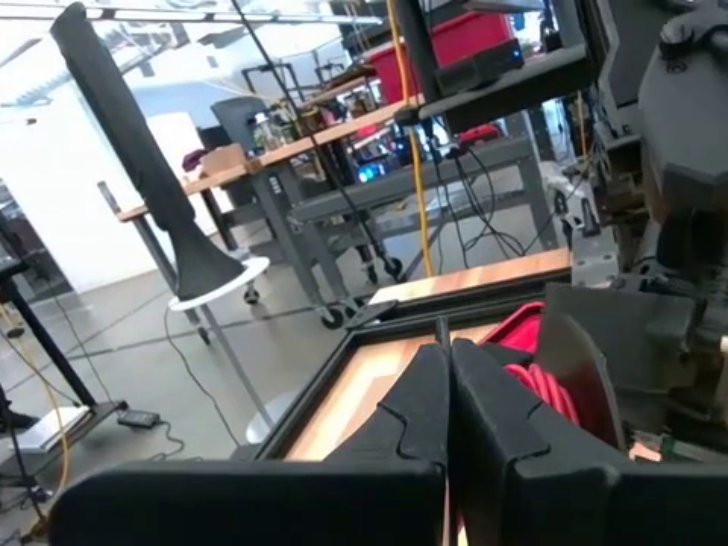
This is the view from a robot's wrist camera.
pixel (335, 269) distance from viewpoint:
268.2 cm
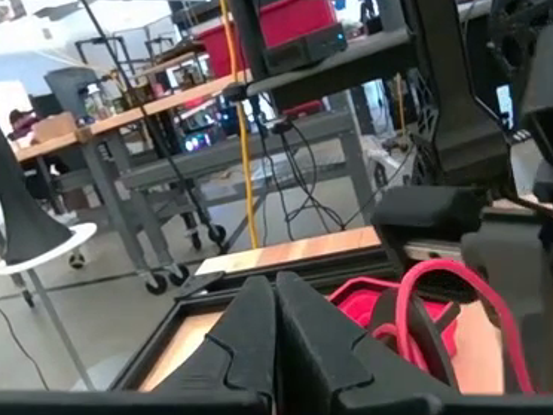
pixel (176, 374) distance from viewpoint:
6.2 cm
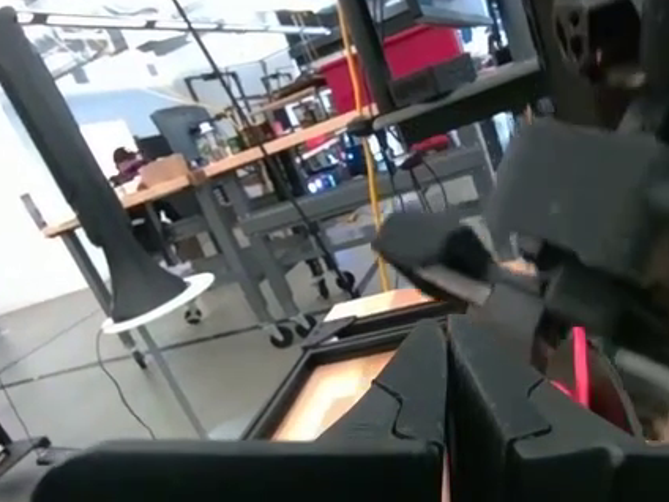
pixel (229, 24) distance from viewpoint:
510.9 cm
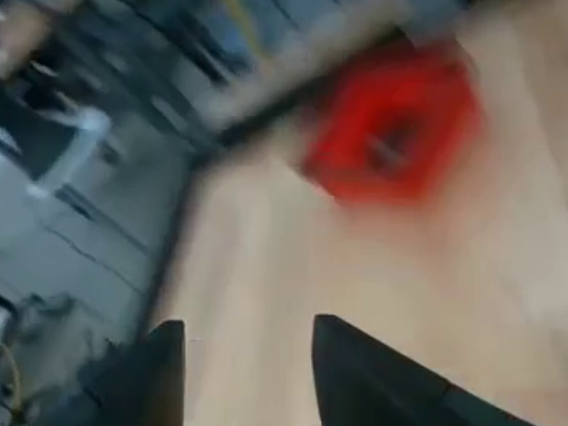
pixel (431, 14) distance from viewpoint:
53.1 cm
